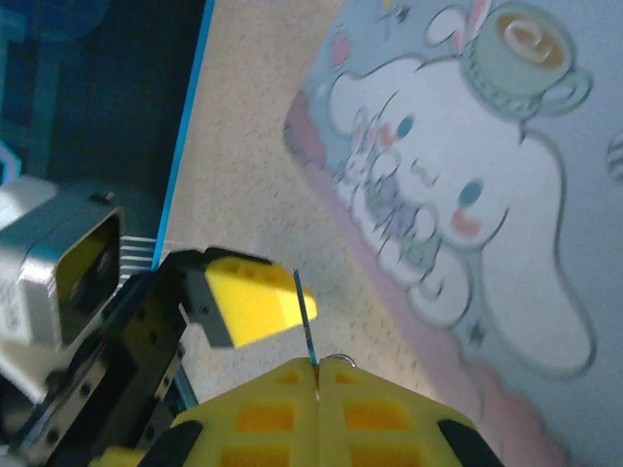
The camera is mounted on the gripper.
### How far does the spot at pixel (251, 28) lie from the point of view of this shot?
Approx. 41.7 centimeters

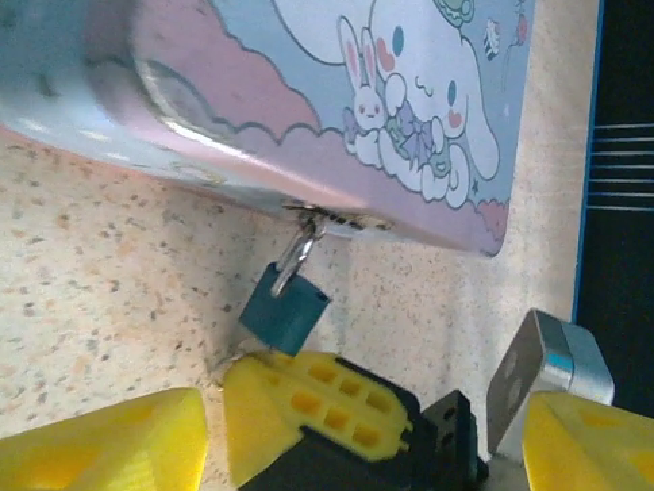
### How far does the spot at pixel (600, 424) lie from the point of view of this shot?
Approx. 7.5 centimeters

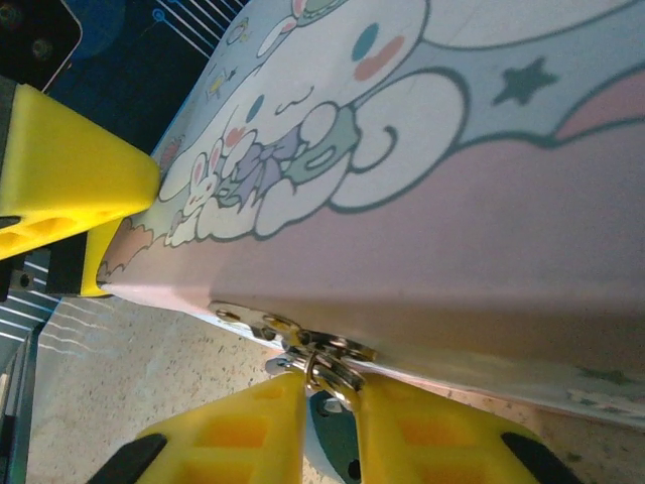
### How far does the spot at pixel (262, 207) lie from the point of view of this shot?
Approx. 6.2 centimeters

